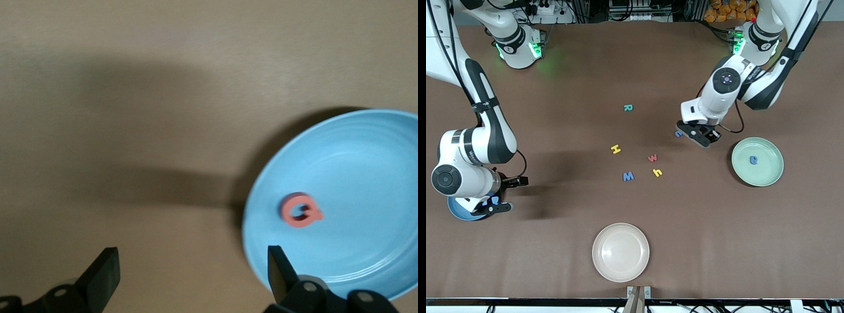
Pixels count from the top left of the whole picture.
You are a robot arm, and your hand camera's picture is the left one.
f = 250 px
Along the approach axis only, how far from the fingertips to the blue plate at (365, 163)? 6.4cm.
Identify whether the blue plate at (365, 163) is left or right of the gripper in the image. Right.
